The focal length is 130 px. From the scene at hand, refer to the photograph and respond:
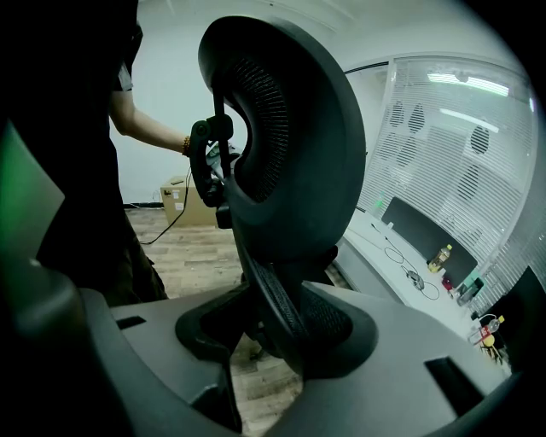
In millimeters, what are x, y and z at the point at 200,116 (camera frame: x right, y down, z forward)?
(-977, -1347, 1294)

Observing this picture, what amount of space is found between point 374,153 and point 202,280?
1996 millimetres

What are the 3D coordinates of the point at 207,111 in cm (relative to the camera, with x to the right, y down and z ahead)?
(-88.4, -141.0, 128.7)

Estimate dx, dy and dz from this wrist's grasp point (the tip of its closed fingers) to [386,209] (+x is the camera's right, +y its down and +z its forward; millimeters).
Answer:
(951, -131, 782)

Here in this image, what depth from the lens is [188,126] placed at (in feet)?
4.287

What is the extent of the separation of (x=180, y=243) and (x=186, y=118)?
1611 mm

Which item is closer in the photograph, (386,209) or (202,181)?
(202,181)

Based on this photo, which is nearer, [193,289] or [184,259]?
[193,289]

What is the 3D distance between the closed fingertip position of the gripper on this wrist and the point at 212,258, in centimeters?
134.3

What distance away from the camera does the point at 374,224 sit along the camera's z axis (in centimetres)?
85.7

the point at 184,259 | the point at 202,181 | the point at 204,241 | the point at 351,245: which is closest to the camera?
the point at 202,181

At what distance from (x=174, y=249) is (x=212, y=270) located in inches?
20.78

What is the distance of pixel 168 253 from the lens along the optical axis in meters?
1.124

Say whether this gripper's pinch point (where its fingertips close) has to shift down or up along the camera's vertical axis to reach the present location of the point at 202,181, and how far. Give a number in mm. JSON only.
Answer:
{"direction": "up", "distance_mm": 151}

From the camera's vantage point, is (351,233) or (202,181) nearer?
(202,181)

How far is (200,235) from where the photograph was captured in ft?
4.749

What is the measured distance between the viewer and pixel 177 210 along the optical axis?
138.7 cm

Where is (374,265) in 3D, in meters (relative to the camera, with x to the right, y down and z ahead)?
(0.475, 0.227, 0.510)

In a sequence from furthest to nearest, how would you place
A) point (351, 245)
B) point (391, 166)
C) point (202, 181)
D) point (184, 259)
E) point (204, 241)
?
1. point (204, 241)
2. point (184, 259)
3. point (391, 166)
4. point (351, 245)
5. point (202, 181)

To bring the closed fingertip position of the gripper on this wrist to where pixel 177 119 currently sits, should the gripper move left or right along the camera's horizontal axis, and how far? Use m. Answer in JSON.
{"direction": "left", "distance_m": 1.288}

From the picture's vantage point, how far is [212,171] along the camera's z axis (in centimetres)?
34.3

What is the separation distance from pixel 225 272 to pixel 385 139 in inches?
78.26

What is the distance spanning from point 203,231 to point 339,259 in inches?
67.62

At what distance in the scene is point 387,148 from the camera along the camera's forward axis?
2.876 feet

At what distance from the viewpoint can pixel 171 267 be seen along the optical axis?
3.294 feet

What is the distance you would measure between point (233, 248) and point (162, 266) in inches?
30.14

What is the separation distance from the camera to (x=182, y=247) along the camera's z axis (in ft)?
4.083
